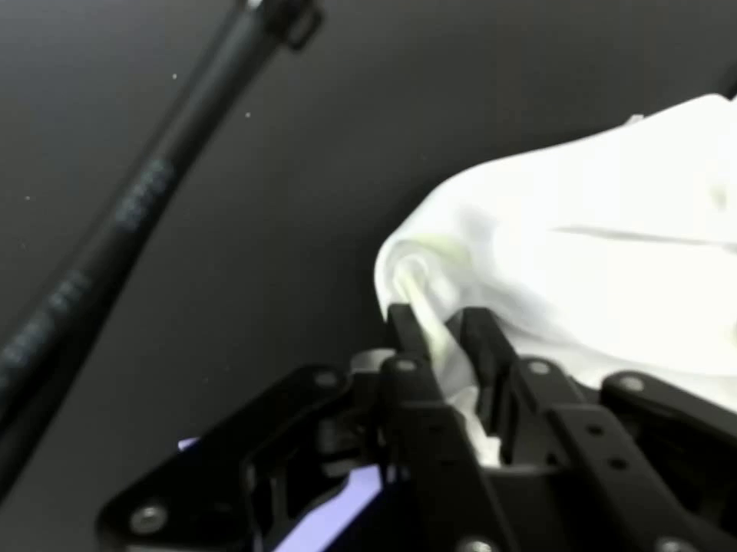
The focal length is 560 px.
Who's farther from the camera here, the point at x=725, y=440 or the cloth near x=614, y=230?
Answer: cloth near x=614, y=230
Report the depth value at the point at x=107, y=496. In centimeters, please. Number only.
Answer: 21
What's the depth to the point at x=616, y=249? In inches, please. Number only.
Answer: 7
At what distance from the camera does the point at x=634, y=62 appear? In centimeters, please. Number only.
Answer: 16
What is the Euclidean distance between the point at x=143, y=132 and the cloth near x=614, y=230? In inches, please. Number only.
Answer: 5
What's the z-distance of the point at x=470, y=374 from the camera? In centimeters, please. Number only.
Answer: 16
